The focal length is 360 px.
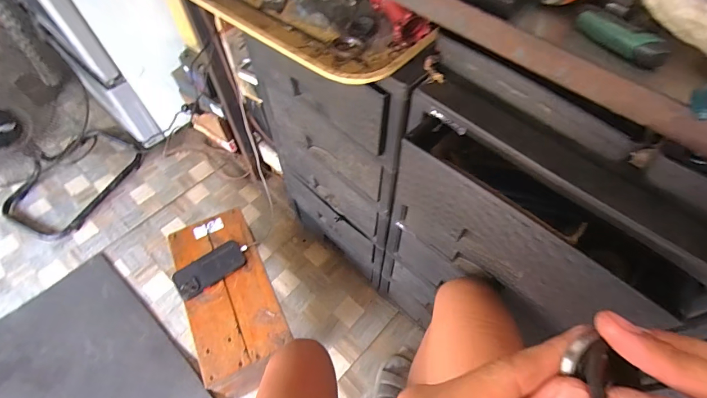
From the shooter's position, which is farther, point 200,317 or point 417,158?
point 200,317

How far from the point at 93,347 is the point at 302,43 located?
3.517 feet

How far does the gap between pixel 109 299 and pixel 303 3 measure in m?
1.056

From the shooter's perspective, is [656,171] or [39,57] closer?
[656,171]

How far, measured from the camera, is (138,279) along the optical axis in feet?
3.662

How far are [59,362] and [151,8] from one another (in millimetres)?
1078

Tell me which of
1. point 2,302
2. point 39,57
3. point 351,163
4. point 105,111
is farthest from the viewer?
point 105,111

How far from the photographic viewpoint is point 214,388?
0.779m

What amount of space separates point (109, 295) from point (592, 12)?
130.2cm

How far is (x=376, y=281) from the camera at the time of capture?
3.414 feet

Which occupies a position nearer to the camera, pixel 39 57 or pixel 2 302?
pixel 2 302

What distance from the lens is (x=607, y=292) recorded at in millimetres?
355

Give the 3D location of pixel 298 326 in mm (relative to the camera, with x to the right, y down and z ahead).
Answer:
(-161, 371, 1059)

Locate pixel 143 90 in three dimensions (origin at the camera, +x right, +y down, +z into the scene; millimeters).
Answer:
(-714, -369, 1237)

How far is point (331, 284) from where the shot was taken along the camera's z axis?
3.681 ft

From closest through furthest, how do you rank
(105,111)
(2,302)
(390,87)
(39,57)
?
(390,87)
(2,302)
(39,57)
(105,111)

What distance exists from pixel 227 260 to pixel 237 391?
0.337m

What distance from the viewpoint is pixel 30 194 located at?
128.0 centimetres

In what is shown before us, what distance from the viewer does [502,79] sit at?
398mm

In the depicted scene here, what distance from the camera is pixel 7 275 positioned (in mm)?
1109

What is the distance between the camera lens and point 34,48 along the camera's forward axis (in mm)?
1196

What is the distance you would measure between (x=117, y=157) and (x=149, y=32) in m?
0.472

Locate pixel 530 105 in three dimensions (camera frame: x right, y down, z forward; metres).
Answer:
(0.192, -0.101, 0.396)
